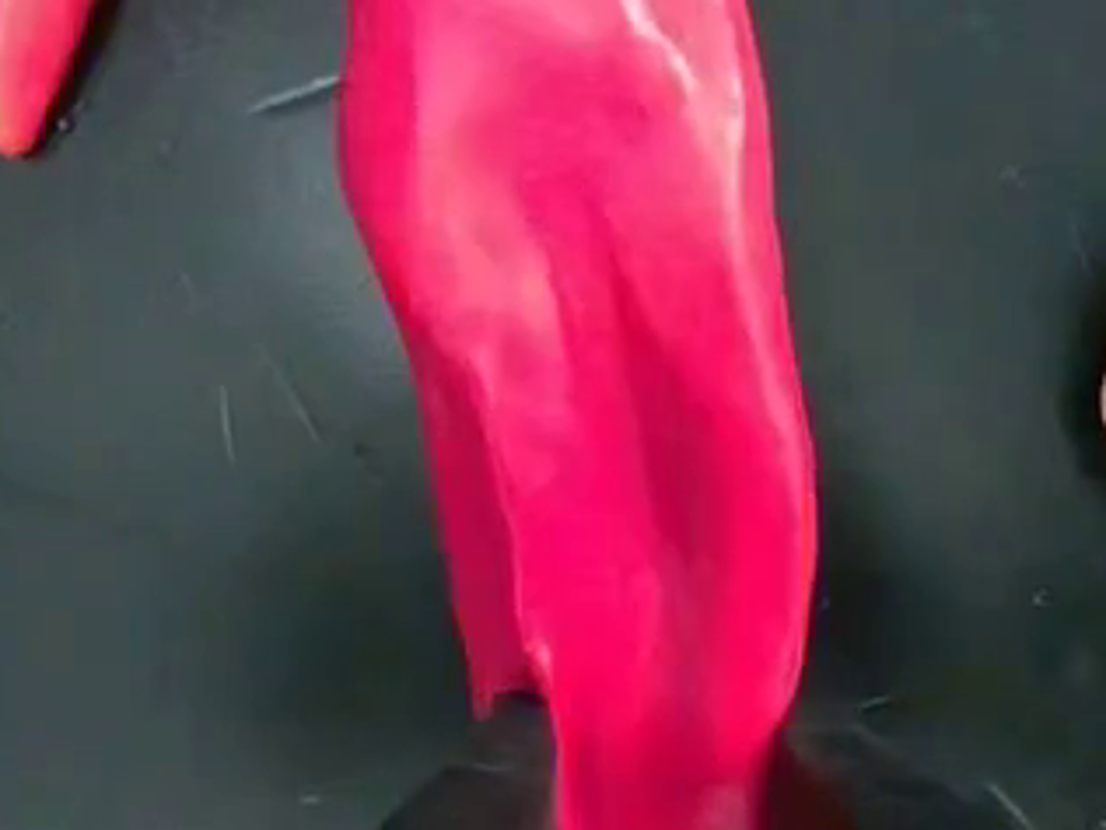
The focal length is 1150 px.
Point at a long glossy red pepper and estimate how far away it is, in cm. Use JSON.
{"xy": [551, 127], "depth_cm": 8.8}
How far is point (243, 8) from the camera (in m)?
0.124
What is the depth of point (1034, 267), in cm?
11.9
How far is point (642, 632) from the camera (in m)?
0.099
